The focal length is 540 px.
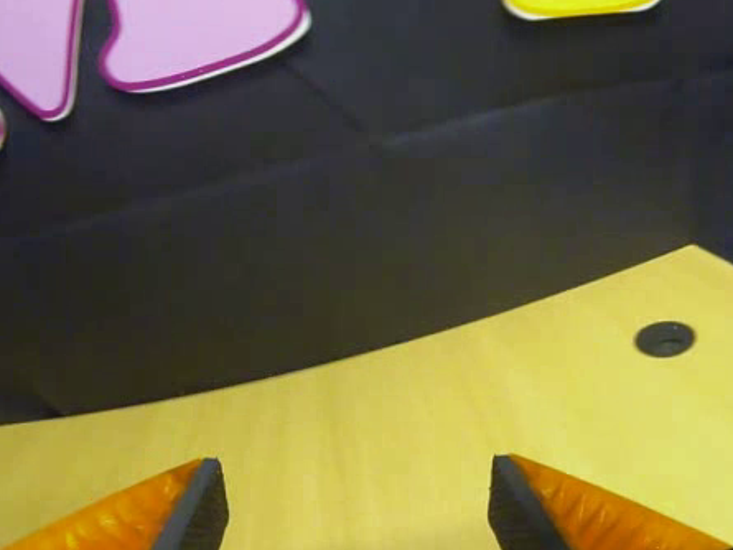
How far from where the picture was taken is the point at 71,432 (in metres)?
0.520

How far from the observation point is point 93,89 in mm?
334

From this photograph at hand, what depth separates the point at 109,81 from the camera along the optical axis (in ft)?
1.094

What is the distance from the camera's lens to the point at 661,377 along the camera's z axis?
0.364m

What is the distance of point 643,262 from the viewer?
20.51 inches

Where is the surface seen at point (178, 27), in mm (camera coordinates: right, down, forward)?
(-132, -199, 324)

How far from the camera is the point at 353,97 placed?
1.246ft

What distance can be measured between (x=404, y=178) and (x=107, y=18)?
27.3 centimetres

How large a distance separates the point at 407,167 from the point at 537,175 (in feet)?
0.393

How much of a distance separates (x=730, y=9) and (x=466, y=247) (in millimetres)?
388

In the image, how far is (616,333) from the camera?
0.437 m

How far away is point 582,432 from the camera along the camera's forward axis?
34.5cm

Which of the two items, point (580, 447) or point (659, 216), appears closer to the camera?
point (580, 447)

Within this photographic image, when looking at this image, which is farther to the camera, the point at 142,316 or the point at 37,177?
the point at 142,316

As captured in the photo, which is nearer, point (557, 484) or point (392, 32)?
point (557, 484)

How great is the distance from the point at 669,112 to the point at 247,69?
0.382 metres

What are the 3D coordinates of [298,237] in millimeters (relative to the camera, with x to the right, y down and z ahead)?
(-56, -35, 442)

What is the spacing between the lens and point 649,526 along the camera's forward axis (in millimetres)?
97

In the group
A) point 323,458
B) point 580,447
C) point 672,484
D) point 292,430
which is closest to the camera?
point 672,484

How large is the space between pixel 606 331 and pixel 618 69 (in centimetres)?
26.2

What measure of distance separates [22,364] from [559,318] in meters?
0.558

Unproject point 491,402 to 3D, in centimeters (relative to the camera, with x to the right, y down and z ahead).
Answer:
(10.2, 11.8, 41.2)

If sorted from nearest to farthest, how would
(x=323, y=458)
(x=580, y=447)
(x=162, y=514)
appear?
(x=162, y=514) < (x=580, y=447) < (x=323, y=458)
